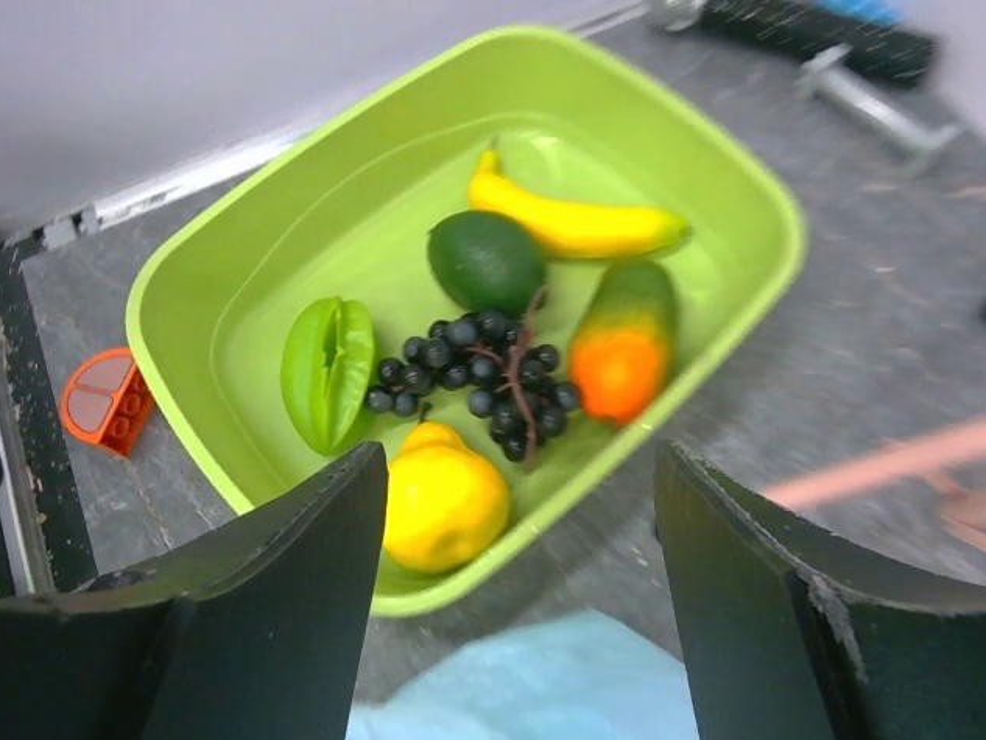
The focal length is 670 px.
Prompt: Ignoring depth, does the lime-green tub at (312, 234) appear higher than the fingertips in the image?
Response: Yes.

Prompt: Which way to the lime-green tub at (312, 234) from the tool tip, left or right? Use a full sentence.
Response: To bring the tool in line with the lime-green tub at (312, 234), nudge it left.

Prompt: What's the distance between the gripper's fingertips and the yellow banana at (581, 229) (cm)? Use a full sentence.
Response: From the fingertips, the distance to the yellow banana at (581, 229) comes to 32.3 centimetres.

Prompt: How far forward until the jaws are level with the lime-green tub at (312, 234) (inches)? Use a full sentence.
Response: The forward offset of the lime-green tub at (312, 234) from the gripper's fingertips along the gripper's axis is 11.3 inches.

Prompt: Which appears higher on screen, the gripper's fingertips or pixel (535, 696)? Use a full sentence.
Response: In the image, the gripper's fingertips appear higher than pixel (535, 696).

